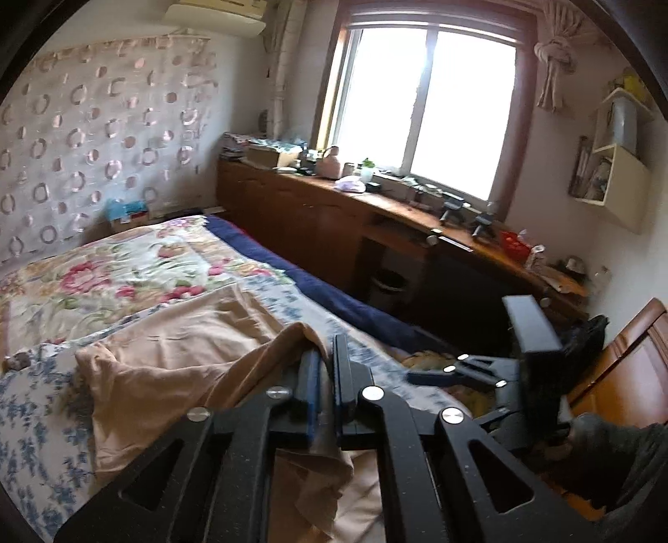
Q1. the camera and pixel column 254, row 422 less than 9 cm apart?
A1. Yes

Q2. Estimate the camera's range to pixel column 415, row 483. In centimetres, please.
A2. 4.5

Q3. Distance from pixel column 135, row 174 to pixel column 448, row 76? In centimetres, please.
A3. 221.1

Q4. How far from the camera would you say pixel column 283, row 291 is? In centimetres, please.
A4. 44.6

